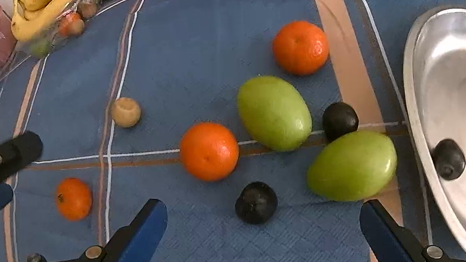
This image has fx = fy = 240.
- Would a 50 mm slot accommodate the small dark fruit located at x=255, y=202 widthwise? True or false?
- true
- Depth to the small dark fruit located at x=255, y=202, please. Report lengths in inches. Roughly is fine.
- roughly 5 in
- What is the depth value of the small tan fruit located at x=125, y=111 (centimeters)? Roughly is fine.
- roughly 17 cm
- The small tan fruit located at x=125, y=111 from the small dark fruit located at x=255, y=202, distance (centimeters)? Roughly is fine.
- roughly 13 cm
